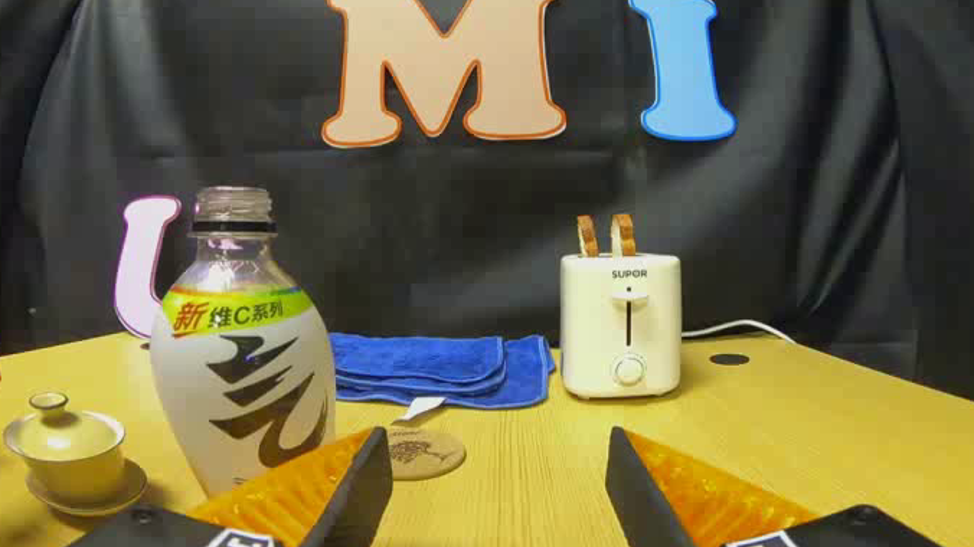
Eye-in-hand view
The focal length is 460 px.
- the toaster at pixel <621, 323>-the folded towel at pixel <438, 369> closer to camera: the toaster
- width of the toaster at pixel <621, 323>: 0.116 m
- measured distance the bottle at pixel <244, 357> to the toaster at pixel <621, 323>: 0.351 m
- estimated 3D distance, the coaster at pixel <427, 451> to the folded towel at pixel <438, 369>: 0.171 m
